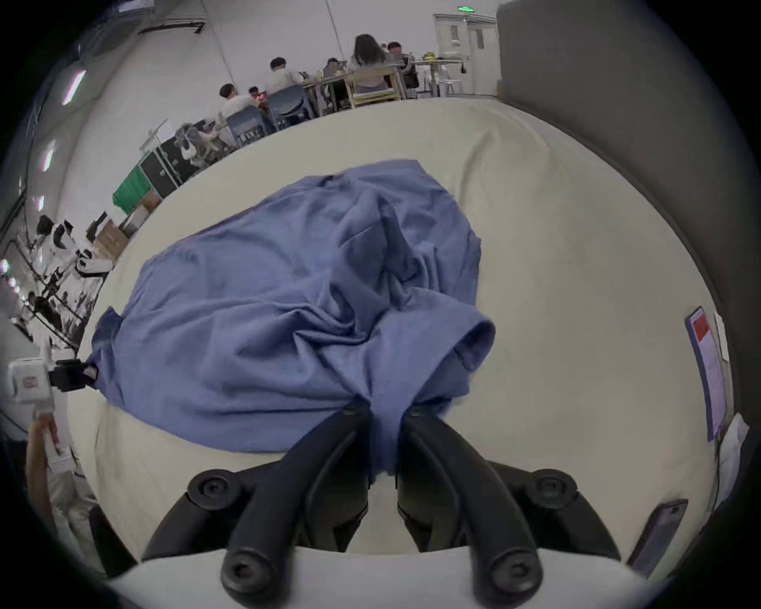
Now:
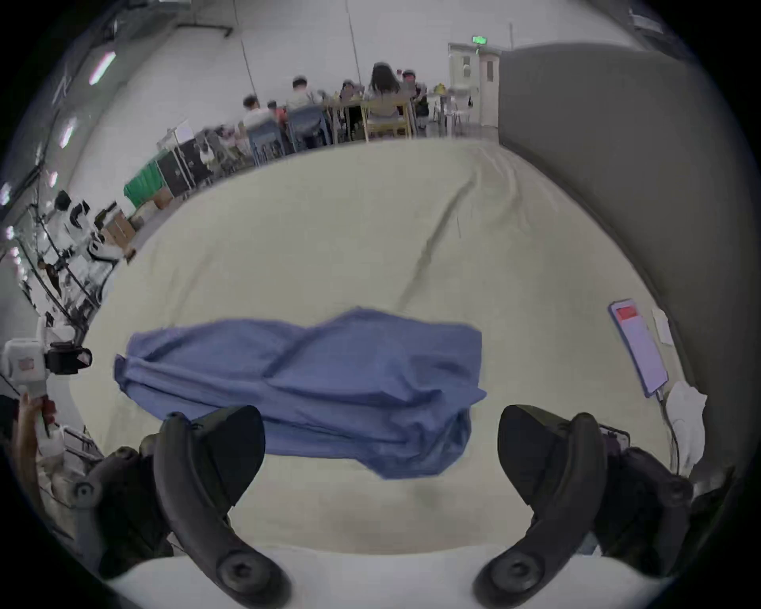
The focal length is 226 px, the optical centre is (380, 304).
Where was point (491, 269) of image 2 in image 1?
[553, 268]
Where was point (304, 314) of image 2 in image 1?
hidden
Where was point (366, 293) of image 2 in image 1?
hidden
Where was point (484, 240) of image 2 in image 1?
[530, 216]
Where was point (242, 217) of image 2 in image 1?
[200, 213]
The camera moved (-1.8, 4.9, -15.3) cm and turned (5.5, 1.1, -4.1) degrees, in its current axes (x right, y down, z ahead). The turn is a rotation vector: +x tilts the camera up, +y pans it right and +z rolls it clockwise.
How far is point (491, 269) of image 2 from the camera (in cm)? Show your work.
In image 1: (553, 268)
Lens distortion: too large to triangulate
Estimated depth: about 32.1 cm
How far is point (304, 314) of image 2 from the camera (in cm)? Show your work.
In image 1: hidden, so can't triangulate
Estimated depth: about 31.4 cm
